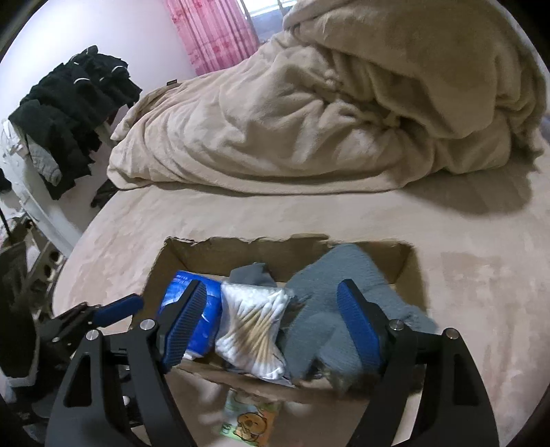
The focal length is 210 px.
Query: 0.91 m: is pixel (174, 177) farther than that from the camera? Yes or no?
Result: No
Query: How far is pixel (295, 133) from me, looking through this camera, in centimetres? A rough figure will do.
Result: Roughly 27 cm from the viewpoint.
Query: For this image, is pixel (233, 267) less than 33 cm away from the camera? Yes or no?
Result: Yes
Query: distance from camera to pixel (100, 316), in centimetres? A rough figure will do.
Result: Estimated at 13 cm.
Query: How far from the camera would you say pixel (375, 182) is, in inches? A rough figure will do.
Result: Roughly 11 in from the viewpoint.
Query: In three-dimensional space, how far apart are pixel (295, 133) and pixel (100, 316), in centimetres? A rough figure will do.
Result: Close to 31 cm.
